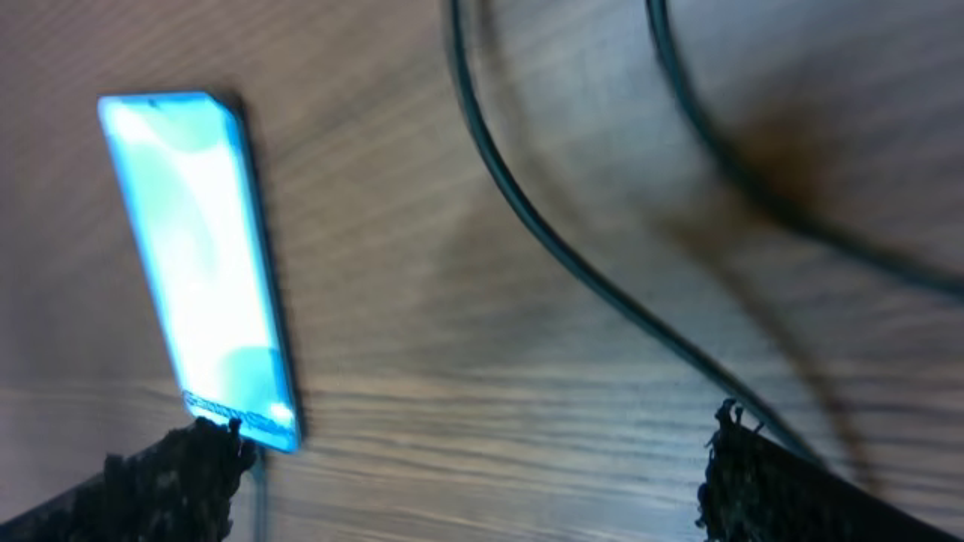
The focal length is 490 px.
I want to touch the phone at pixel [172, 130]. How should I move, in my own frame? The arm brings its fingertips to the phone at pixel [172, 130] by translating the gripper 11.6 cm left, 4.3 cm up and 11.7 cm forward.
